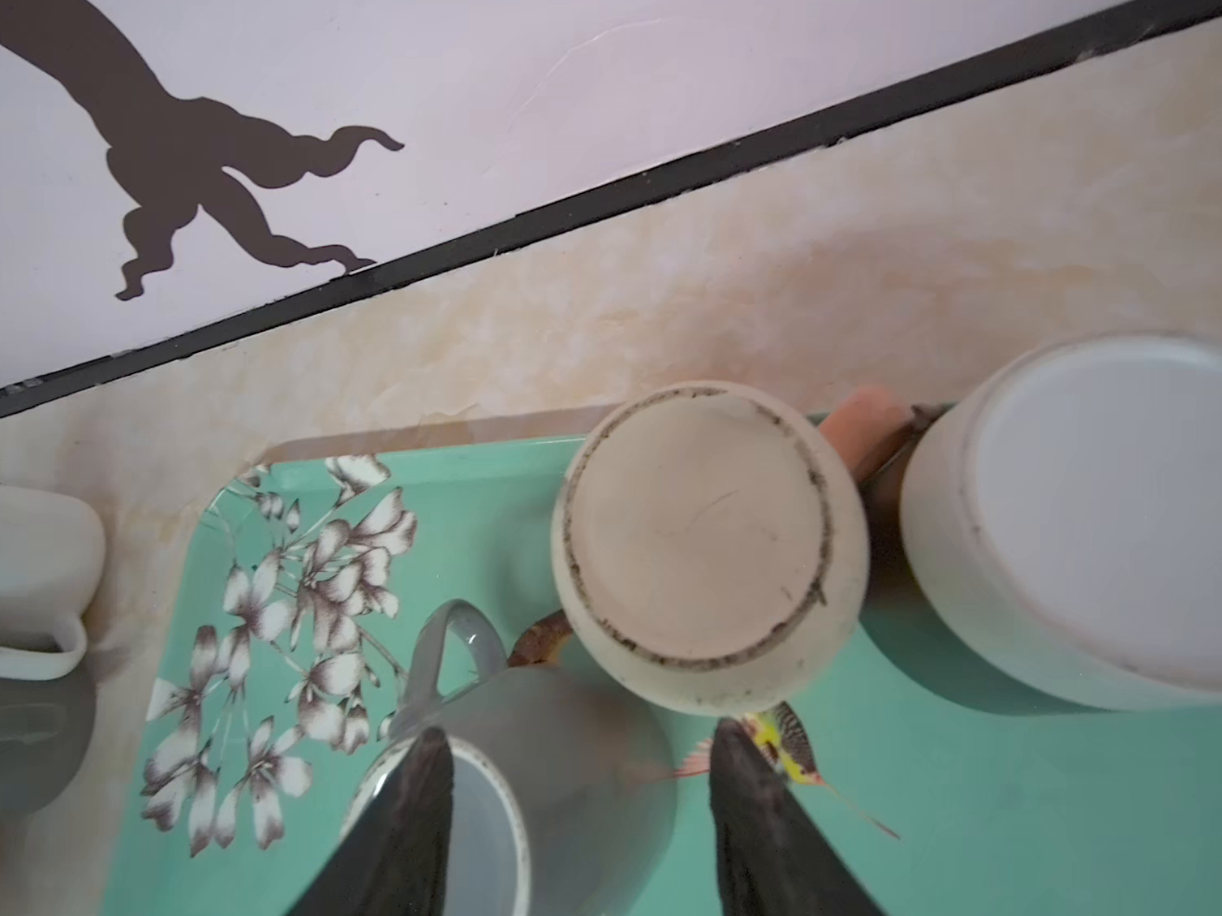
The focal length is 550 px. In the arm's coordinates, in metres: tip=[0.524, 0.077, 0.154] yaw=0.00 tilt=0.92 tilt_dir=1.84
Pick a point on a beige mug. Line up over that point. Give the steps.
Beige mug: at (703, 545)
Where the gripper would land: (696, 727)
Offset right in the image ≈ 0.020 m
Offset up in the image ≈ 0.042 m
Image right, in the arm's axes = (cos(yaw), sin(yaw)) = (cos(0.00), sin(0.00)) = (1.000, 0.000)
Image up, in the arm's axes = (-sin(yaw), cos(yaw)) = (0.000, 1.000)
Move = offset right * image right + offset up * image up = 0.020 * (1.000, 0.000) + 0.042 * (0.000, 1.000) = (0.020, 0.042) m
New position = tip + move = (0.524, 0.077) + (0.020, 0.042) = (0.544, 0.119) m
Distance to move = sqrt(0.020^2 + 0.042^2) = 0.047 m
Lined up to begin with (within 0.02 m)? 0.047 >= 0.02, so no
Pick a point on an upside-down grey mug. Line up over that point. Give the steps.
Upside-down grey mug: at (604, 821)
Where the gripper would land: (696, 727)
Offset right in the image ≈ -0.018 m
Offset up in the image ≈ -0.021 m
Image right, in the arm's axes = (cos(yaw), sin(yaw)) = (cos(0.00), sin(0.00)) = (1.000, 0.000)
Image up, in the arm's axes = (-sin(yaw), cos(yaw)) = (0.000, 1.000)
Move = offset right * image right + offset up * image up = -0.018 * (1.000, 0.000) + (-0.021) * (0.000, 1.000) = (-0.018, -0.021) m
New position = tip + move = (0.524, 0.077) + (-0.018, -0.021) = (0.506, 0.056) m
Distance to move = sqrt((-0.018)^2 + (-0.021)^2) = 0.028 m
Lined up to begin with (within 0.02 m)? 0.028 >= 0.02, so no
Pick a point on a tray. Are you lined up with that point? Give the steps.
Tray: at (1043, 821)
Where the gripper would land: (696, 727)
Offset right in the image ≈ 0.107 m
Offset up in the image ≈ -0.023 m
Image right, in the arm's axes = (cos(yaw), sin(yaw)) = (cos(0.00), sin(0.00)) = (1.000, 0.000)
Image up, in the arm's axes = (-sin(yaw), cos(yaw)) = (0.000, 1.000)
Move = offset right * image right + offset up * image up = 0.107 * (1.000, 0.000) + (-0.023) * (0.000, 1.000) = (0.107, -0.023) m
New position = tip + move = (0.524, 0.077) + (0.107, -0.023) = (0.631, 0.054) m
Distance to move = sqrt(0.107^2 + (-0.023)^2) = 0.109 m
Lined up (within 0.02 m)? 0.109 >= 0.02, so no
